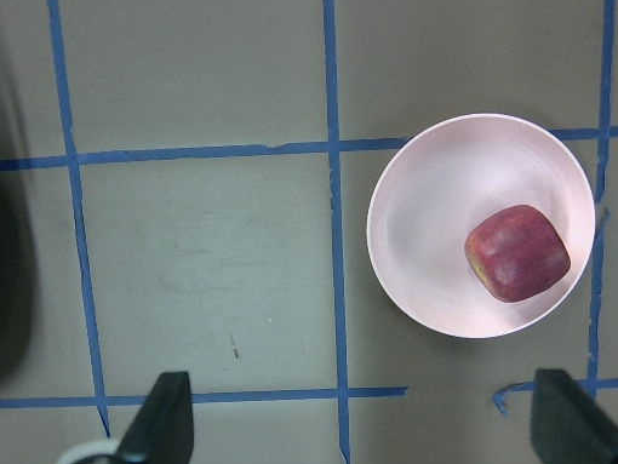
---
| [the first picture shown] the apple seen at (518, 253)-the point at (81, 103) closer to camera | apple seen at (518, 253) |
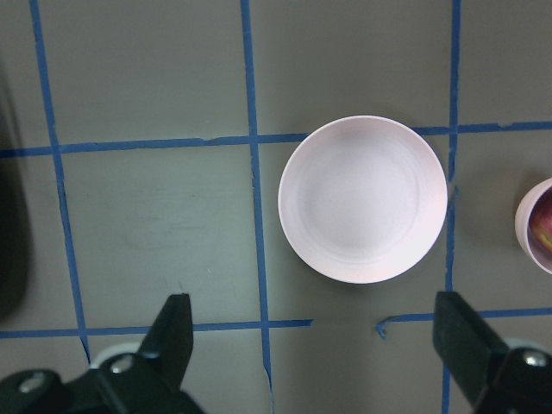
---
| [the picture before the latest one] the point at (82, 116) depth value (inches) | 19.9 |
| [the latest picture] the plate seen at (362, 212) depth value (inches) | 19.1 |
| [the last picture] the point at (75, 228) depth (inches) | 19.4 |
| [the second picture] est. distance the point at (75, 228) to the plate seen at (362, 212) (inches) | 13.8 |
